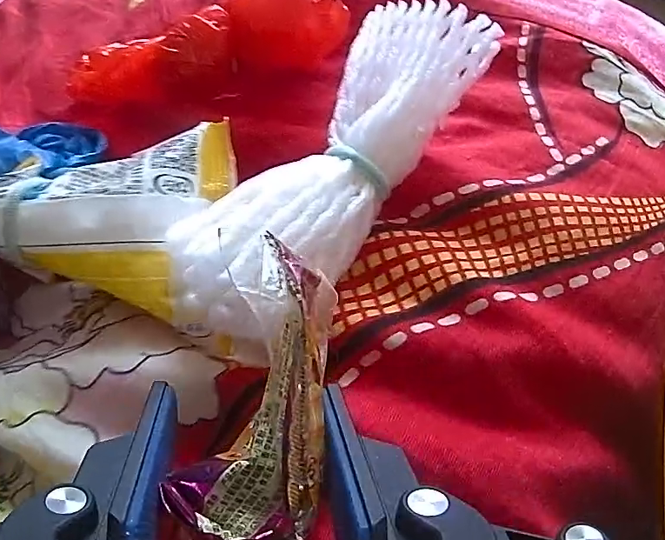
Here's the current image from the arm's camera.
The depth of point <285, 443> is 4.1 inches.
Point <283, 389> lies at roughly 4.4 inches from the camera.
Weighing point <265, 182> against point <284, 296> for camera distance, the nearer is point <284, 296>.
